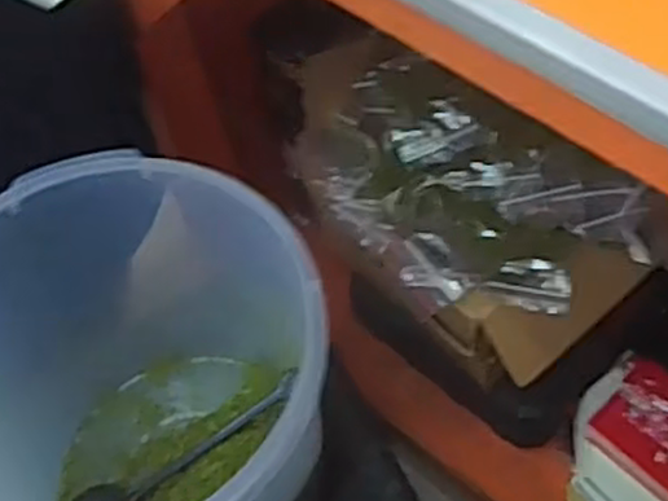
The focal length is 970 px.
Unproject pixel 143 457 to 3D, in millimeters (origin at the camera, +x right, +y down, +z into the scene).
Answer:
(-144, 157, 736)

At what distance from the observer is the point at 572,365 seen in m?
1.009

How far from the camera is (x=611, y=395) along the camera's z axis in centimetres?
97.3

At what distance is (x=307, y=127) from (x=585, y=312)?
0.305 m

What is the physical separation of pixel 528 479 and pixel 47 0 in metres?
0.703

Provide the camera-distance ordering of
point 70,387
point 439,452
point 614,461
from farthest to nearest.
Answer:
1. point 439,452
2. point 614,461
3. point 70,387

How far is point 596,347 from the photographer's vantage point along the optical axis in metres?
1.006

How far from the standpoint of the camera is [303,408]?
1.701ft

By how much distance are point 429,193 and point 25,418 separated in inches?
14.77

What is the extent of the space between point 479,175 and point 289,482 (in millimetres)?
349

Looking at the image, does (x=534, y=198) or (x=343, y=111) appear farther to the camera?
(x=343, y=111)

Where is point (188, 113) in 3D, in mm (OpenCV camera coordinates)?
(-132, -125, 889)

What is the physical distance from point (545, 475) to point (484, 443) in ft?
0.235

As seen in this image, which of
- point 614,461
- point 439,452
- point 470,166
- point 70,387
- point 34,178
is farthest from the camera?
point 439,452

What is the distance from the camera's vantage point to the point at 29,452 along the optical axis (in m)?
0.693

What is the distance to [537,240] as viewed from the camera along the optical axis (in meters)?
0.814

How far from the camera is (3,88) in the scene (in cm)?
64.4

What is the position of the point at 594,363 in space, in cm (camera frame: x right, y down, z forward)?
(27.5, 11.9, 100.6)

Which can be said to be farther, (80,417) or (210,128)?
(210,128)

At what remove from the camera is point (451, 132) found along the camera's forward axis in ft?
2.755

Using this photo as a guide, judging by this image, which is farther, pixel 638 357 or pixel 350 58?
pixel 638 357

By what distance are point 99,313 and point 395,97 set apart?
1.034ft

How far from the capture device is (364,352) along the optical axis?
106.6 cm
